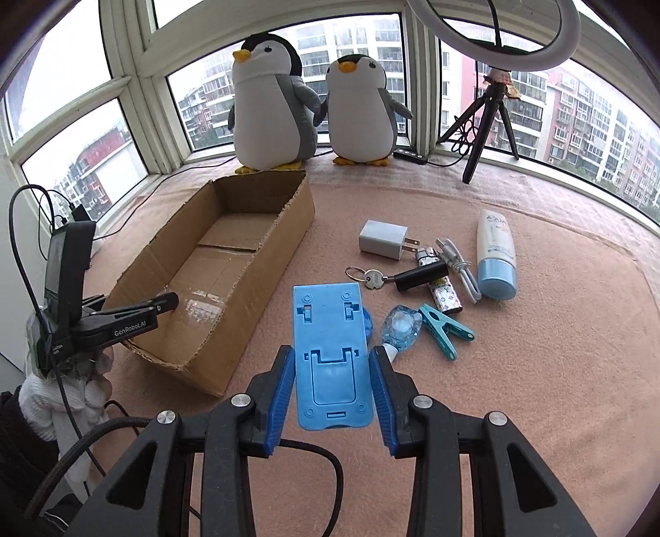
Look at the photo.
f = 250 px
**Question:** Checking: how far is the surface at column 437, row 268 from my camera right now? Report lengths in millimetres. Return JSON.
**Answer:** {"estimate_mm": 219}

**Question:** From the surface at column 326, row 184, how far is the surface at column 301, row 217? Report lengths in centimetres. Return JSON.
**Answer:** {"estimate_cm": 14.2}

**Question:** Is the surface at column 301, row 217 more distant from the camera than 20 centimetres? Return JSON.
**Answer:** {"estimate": true}

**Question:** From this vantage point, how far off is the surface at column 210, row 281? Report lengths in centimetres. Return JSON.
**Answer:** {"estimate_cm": 27.8}

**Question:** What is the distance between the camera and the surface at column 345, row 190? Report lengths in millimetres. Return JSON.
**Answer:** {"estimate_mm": 369}

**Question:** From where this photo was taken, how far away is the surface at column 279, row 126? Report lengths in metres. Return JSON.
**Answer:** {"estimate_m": 0.392}

